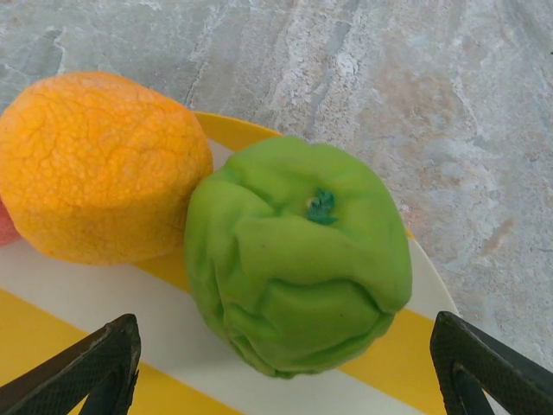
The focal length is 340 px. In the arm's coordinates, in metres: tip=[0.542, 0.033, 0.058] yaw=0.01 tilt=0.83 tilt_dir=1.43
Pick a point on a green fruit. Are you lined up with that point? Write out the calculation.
Green fruit: at (298, 259)
Where the gripper would land if lowered vertically: (286, 331)
Offset right in the image ≈ -0.001 m
Offset up in the image ≈ 0.016 m
Image right, in the arm's axes = (cos(yaw), sin(yaw)) = (cos(0.01), sin(0.01)) = (1.000, 0.010)
Image up, in the arm's axes = (-sin(yaw), cos(yaw)) = (-0.010, 1.000)
Move = offset right × image right + offset up × image up = -0.001 × (1.000, 0.010) + 0.016 × (-0.010, 1.000) = (-0.001, 0.016) m
New position = tip + move = (0.542, 0.033) + (-0.001, 0.016) = (0.541, 0.049) m
Distance to move = √((-0.001)² + 0.016²) = 0.016 m
Lined up (within 0.02 m)? 0.016 < 0.02, so yes
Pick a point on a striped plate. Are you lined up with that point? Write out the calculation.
Striped plate: at (54, 302)
Where the gripper would land if lowered vertically: (286, 331)
Offset right in the image ≈ -0.081 m
Offset up in the image ≈ 0.011 m
Image right, in the arm's axes = (cos(yaw), sin(yaw)) = (cos(0.01), sin(0.01)) = (1.000, 0.010)
Image up, in the arm's axes = (-sin(yaw), cos(yaw)) = (-0.010, 1.000)
Move = offset right × image right + offset up × image up = -0.081 × (1.000, 0.010) + 0.011 × (-0.010, 1.000) = (-0.081, 0.010) m
New position = tip + move = (0.542, 0.033) + (-0.081, 0.010) = (0.461, 0.043) m
Distance to move = √((-0.081)² + 0.010²) = 0.082 m
Lined up (within 0.02 m)? 0.082 ≥ 0.02, so no
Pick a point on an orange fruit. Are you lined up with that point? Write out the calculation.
Orange fruit: at (104, 157)
Where the gripper would land if lowered vertically: (286, 331)
Offset right in the image ≈ -0.051 m
Offset up in the image ≈ 0.043 m
Image right, in the arm's axes = (cos(yaw), sin(yaw)) = (cos(0.01), sin(0.01)) = (1.000, 0.010)
Image up, in the arm's axes = (-sin(yaw), cos(yaw)) = (-0.010, 1.000)
Move = offset right × image right + offset up × image up = -0.051 × (1.000, 0.010) + 0.043 × (-0.010, 1.000) = (-0.051, 0.042) m
New position = tip + move = (0.542, 0.033) + (-0.051, 0.042) = (0.491, 0.075) m
Distance to move = √((-0.051)² + 0.042²) = 0.066 m
Lined up (within 0.02 m)? 0.066 ≥ 0.02, so no
